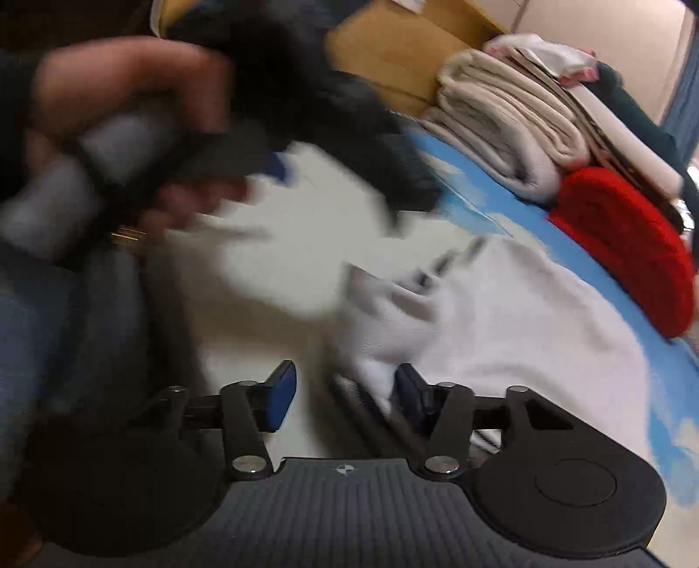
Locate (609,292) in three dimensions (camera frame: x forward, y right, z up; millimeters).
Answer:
(591, 623, 1)

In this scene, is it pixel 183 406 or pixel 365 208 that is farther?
pixel 365 208

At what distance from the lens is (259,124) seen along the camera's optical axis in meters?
0.113

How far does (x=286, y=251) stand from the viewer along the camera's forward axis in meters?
0.304

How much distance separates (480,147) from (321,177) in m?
0.672

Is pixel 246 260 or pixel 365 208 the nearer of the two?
pixel 246 260

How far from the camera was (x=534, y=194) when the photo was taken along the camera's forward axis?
76.2cm

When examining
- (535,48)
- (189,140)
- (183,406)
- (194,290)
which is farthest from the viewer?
(535,48)

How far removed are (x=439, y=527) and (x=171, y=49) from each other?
0.147 metres

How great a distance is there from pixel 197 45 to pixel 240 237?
223 millimetres

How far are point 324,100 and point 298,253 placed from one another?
21.8cm

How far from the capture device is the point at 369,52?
787mm

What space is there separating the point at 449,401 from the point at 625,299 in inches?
34.58

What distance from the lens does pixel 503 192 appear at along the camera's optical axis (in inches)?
31.00

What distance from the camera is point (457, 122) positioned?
92.1 centimetres

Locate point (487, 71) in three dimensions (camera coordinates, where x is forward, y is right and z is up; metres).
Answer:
(0.824, 0.466, 0.737)

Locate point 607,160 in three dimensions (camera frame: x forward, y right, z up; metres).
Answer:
(0.666, 0.758, 0.386)

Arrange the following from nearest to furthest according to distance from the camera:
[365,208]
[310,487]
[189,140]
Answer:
[310,487]
[189,140]
[365,208]

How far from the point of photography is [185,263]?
0.247 m

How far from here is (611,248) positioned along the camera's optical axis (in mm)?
652

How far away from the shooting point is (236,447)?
0.062 metres

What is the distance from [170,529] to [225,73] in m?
0.128
